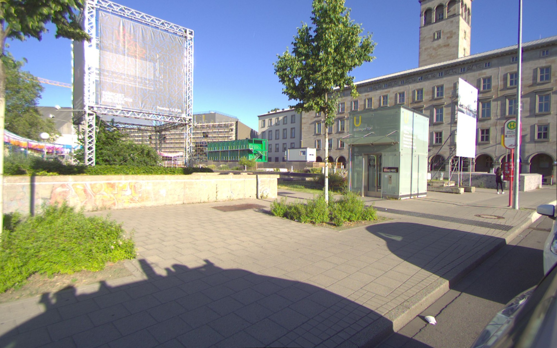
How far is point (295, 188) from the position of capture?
648 inches

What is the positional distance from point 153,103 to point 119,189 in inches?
324

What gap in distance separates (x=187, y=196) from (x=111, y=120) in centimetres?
980

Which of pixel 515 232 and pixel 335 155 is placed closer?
pixel 515 232

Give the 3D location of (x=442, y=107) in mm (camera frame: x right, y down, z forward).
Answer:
(30845, -11154, 53041)

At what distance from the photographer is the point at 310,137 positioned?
7645 cm

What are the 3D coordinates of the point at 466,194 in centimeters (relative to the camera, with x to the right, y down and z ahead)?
(1087, 130, 1632)

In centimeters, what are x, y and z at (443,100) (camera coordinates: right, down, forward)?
(3068, -1227, 5232)

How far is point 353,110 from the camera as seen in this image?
1510cm

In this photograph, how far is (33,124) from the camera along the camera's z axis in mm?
60250

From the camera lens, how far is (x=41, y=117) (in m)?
66.1

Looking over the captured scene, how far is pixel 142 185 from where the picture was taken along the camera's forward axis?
8591mm

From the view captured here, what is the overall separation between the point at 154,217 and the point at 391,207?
25.1 feet

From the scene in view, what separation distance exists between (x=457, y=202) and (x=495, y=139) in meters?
44.7

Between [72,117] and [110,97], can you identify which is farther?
[72,117]

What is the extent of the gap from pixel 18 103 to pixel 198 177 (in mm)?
66383

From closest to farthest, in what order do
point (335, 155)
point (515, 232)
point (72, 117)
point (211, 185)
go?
point (515, 232), point (211, 185), point (72, 117), point (335, 155)

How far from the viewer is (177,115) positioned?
1601 cm

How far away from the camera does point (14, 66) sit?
3.89 metres

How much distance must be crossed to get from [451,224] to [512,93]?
169ft

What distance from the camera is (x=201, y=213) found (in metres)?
7.77

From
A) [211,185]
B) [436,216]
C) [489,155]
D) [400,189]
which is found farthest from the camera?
[489,155]

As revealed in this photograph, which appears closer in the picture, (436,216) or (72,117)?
(436,216)
